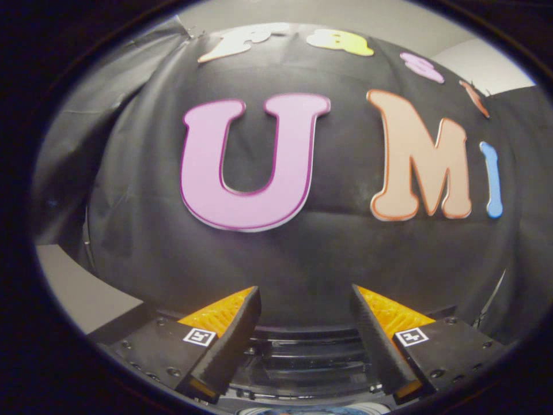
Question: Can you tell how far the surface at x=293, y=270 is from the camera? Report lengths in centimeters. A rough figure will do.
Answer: 32

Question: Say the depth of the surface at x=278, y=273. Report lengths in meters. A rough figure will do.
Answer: 0.32

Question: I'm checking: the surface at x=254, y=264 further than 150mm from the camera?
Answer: Yep.

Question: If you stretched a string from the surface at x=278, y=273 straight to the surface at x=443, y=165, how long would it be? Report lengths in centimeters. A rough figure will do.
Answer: 43

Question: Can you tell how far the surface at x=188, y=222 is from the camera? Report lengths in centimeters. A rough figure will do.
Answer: 35

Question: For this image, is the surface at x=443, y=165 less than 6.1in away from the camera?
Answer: Nope.

